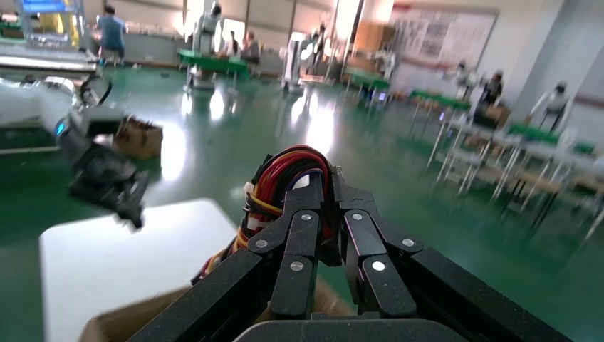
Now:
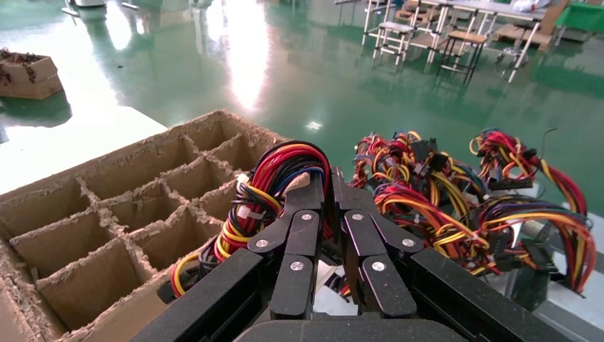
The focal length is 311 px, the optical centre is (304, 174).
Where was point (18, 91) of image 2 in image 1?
[129, 150]
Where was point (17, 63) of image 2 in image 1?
[138, 129]
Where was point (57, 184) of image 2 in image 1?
[154, 306]
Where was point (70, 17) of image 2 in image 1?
[186, 94]
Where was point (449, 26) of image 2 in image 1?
[519, 168]
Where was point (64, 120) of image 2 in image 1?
[155, 181]
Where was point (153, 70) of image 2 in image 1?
[235, 152]
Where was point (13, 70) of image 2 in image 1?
[133, 134]
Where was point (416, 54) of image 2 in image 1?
[481, 186]
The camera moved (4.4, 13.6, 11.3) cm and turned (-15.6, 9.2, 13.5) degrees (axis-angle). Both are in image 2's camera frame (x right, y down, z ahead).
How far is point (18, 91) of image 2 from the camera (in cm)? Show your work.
Same point in image 1: (129, 150)
Lens distortion: small
With the camera's turn undone = (129, 150) rotated by (15.6, -9.2, -13.5) degrees = (34, 110)
Parallax in y = 110 - 91 = 19 px
Pixels from centre = 110 - 174 = -64 px
Depth = (focal length * move down - pixels from centre * move ahead) / parallax = (311 * 13.6 - (-64) * 11.3) / 19 = (4229.6 - (-723.2)) / 19 = 4952.8 / 19 = 260.7 cm
